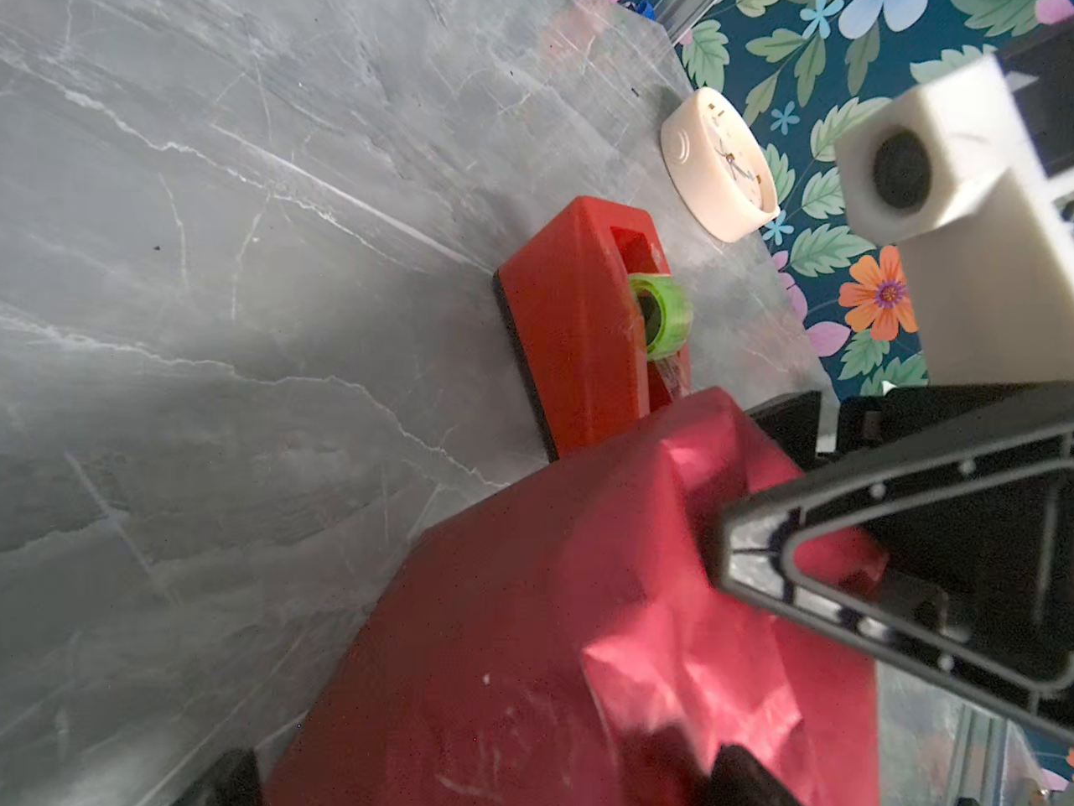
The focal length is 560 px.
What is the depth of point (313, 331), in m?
0.23
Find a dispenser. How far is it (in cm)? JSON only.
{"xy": [573, 335], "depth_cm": 26.6}
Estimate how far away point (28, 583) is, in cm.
15.0
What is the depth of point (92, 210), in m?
0.19
